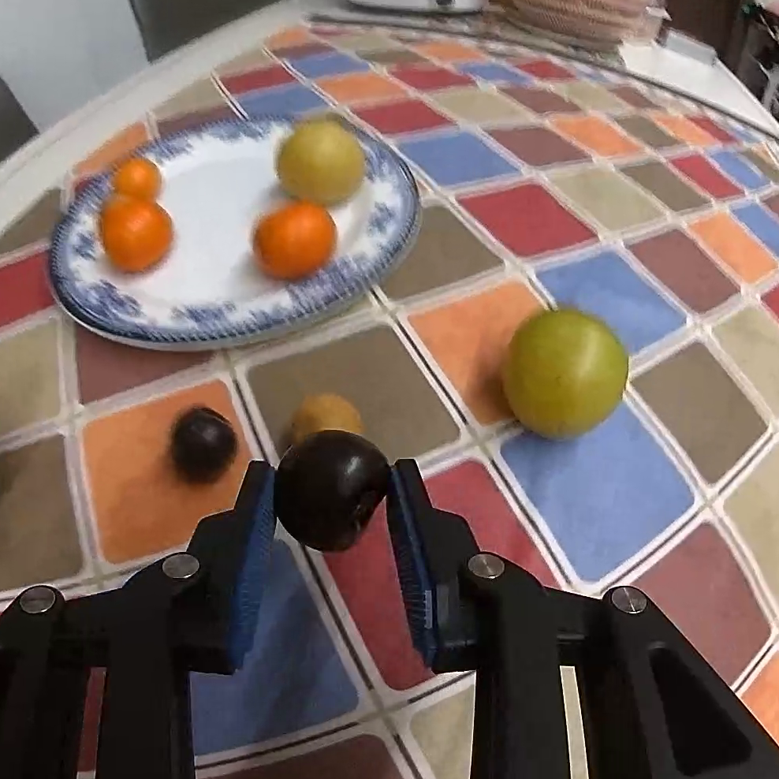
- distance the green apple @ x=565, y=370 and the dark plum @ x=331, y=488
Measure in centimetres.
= 9.3
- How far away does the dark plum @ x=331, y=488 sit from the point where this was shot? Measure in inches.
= 4.3
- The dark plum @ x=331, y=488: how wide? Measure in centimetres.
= 2.6
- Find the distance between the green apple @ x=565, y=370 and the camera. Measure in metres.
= 0.151
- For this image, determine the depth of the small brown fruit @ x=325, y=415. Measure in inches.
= 6.4
